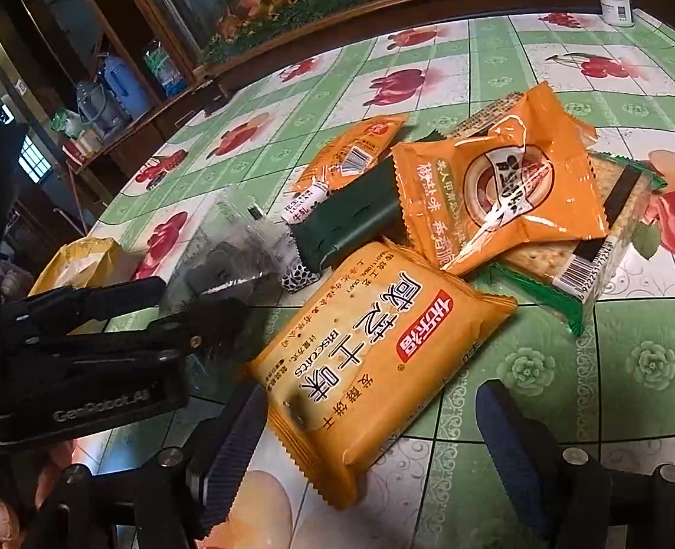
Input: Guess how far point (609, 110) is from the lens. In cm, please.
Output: About 18.5 cm.
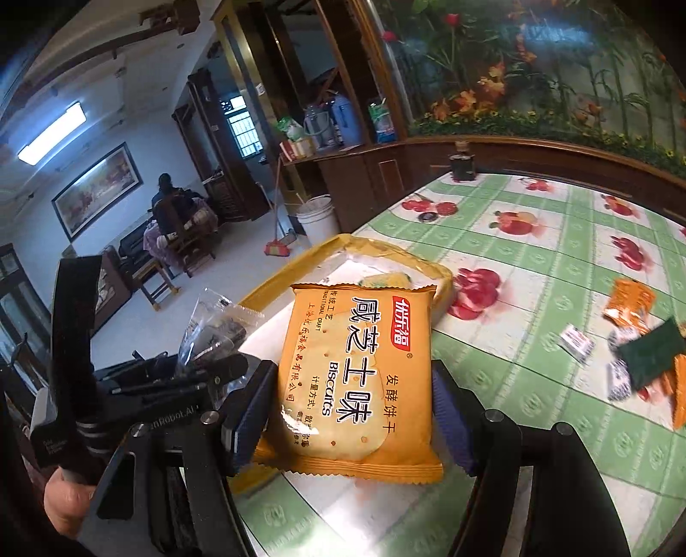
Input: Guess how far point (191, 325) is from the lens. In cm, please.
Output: About 19.4 cm.
